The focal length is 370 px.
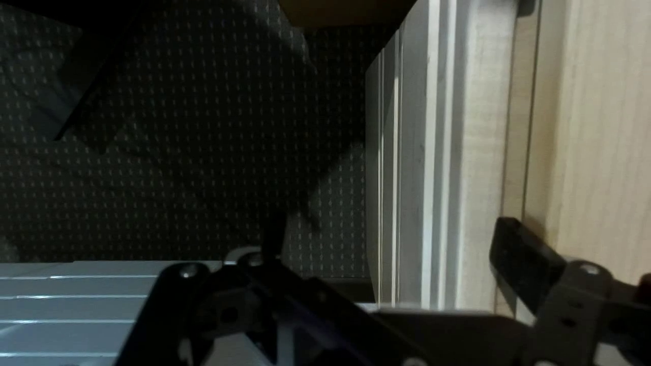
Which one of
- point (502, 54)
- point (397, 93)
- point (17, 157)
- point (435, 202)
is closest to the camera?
point (502, 54)

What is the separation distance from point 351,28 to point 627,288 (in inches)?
31.34

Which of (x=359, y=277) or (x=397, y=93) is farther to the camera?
(x=359, y=277)

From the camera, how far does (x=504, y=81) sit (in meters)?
0.158

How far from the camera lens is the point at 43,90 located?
83.3cm

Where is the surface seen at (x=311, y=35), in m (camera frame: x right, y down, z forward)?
(-0.031, -0.329, 0.823)

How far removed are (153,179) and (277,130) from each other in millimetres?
331

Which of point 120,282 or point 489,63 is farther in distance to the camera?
point 120,282

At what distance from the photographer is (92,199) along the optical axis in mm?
927

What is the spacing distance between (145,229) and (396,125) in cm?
78.7

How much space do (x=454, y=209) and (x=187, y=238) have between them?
866 millimetres

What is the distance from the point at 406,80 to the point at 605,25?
0.186 metres

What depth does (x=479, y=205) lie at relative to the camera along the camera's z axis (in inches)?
6.63

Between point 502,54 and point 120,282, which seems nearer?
point 502,54

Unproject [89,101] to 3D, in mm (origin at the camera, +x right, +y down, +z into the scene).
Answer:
(-554, -195, 878)

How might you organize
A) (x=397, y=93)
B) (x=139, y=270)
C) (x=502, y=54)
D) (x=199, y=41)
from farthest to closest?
(x=199, y=41)
(x=139, y=270)
(x=397, y=93)
(x=502, y=54)

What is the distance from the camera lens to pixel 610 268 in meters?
0.136

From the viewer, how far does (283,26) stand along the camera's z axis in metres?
0.822

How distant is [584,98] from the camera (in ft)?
0.408

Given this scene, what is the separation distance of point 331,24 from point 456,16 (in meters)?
0.584

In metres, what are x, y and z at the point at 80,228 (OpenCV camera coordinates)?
(-0.618, 0.111, 0.944)

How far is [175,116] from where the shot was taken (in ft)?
2.872

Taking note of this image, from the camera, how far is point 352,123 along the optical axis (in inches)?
33.75
